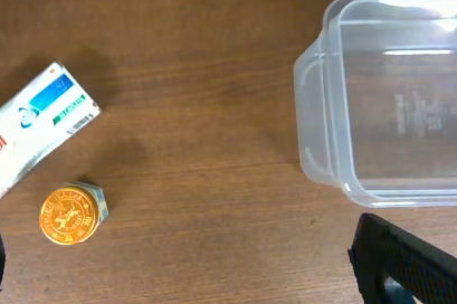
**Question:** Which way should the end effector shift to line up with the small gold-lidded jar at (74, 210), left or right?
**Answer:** left

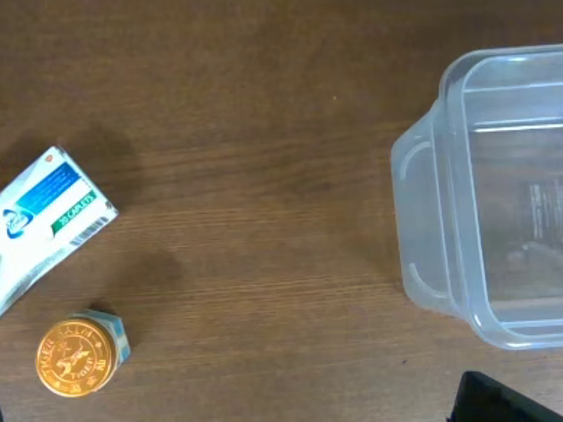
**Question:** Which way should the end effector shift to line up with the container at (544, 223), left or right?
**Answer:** right

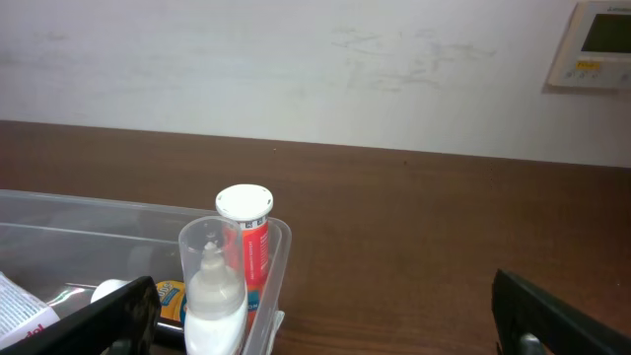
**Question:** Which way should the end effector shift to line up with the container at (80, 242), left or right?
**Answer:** left

